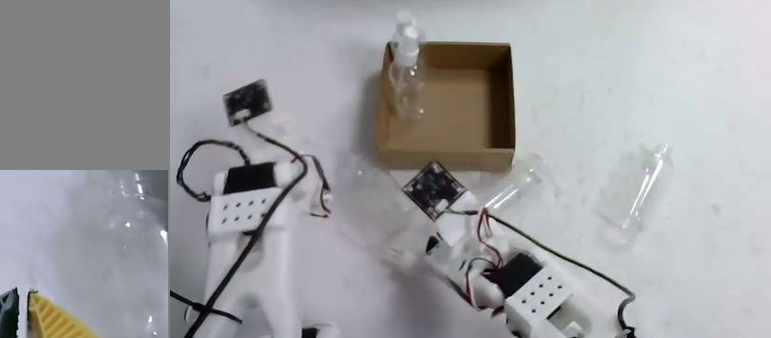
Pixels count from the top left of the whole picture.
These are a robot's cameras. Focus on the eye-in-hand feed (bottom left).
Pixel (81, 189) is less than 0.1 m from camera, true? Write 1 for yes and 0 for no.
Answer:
0
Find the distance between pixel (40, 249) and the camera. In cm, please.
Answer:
I'd estimate 17.5 cm.
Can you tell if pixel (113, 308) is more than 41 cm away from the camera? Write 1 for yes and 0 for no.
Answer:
0
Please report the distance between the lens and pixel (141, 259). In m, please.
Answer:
0.188 m from the camera.
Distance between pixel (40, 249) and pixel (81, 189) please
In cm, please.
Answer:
My estimate is 4.1 cm.
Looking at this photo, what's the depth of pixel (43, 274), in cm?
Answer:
Pixel (43, 274) sits about 17.8 cm away.
